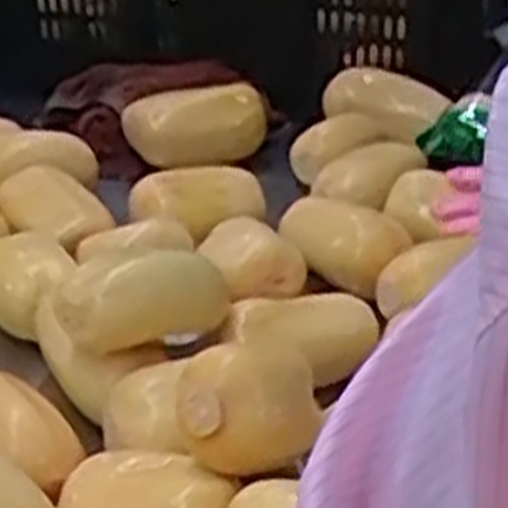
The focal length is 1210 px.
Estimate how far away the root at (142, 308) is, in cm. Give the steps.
Endpoints: (56, 316), (226, 281)
Physical size ≈ 12.5 cm
Apparent size = √((226 − 56)² + (316 − 281)²) = 174 px
Depth = focal length × physical size / apparent size = 1210 × 12.5 / 174 = 86.9 cm
